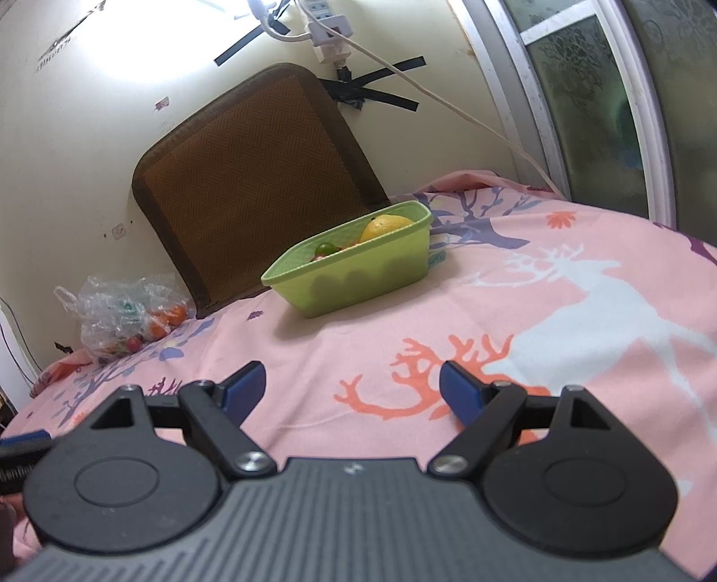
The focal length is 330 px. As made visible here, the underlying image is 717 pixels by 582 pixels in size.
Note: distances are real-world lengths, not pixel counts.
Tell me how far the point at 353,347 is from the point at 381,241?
91 millimetres

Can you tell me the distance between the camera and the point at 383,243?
0.270 meters

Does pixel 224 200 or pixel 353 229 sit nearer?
pixel 353 229

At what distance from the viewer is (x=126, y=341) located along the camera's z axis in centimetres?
48.7

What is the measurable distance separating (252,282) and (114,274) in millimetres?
312

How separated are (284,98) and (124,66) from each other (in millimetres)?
354

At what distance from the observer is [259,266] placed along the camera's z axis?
0.550m

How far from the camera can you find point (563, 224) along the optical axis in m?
0.264

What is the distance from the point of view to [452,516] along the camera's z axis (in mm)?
42

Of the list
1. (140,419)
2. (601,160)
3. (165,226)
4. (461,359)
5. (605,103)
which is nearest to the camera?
(140,419)

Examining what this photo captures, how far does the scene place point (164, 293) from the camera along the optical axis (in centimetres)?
55.0

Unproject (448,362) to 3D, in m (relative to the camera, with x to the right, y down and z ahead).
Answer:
(0.039, 0.030, 0.129)

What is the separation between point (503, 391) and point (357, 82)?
1.755 feet

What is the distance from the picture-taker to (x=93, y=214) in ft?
1.659

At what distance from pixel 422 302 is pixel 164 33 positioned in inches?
25.59

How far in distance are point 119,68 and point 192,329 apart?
1.740 ft

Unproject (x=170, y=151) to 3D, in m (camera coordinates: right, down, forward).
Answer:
(-0.315, -0.235, 0.476)

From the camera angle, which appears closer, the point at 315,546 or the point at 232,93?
the point at 315,546

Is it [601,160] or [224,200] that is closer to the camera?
[601,160]

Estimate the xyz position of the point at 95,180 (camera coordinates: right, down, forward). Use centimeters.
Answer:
(-50.7, -21.2, 48.4)

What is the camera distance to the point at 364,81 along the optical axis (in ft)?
1.558

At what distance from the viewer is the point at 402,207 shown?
1.364 ft

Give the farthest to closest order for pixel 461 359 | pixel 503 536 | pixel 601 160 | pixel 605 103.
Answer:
pixel 601 160
pixel 605 103
pixel 461 359
pixel 503 536
